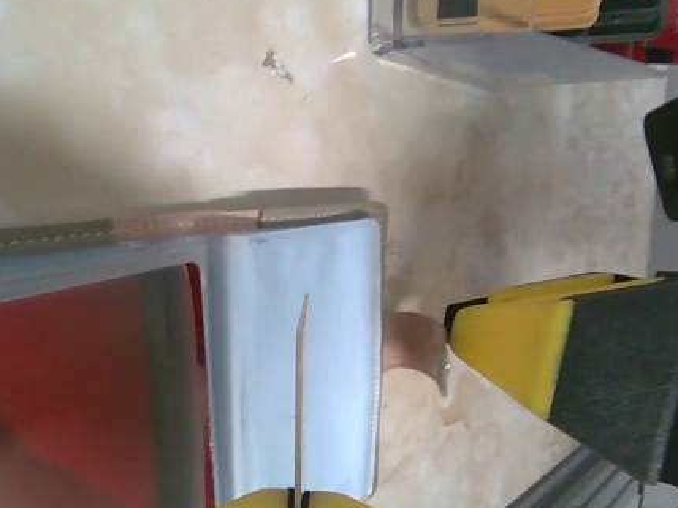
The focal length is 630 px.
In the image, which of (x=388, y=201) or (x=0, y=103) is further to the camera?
(x=388, y=201)

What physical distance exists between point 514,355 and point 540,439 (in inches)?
8.63

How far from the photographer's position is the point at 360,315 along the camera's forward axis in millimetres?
195

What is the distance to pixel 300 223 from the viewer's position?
0.571 ft

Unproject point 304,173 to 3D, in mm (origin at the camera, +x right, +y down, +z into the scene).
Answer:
(-10, -23, 185)

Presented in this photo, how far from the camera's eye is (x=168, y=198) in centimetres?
14.6

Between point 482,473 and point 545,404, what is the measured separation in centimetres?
14.9

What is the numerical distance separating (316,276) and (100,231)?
0.064 metres

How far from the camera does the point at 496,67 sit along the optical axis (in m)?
0.243

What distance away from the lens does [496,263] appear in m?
0.302

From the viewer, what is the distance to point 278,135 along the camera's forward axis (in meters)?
0.175

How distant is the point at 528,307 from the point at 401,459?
0.094 m

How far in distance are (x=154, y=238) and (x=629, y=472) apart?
0.474 feet

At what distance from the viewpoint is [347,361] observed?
7.55 inches

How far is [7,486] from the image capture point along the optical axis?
0.362 ft

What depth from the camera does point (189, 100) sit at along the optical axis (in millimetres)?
149

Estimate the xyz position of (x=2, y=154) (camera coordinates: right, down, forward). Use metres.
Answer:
(-0.063, -0.019, 0.114)

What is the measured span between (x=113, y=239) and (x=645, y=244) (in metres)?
0.515

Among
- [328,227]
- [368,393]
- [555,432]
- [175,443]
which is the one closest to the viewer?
[175,443]

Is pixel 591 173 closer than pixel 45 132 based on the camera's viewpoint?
No

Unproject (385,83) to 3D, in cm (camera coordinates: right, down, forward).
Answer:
(1.5, -5.7, 21.6)

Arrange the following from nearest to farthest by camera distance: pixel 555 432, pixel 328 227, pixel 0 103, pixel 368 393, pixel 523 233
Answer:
pixel 0 103
pixel 328 227
pixel 368 393
pixel 523 233
pixel 555 432

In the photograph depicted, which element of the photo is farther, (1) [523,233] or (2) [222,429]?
(1) [523,233]
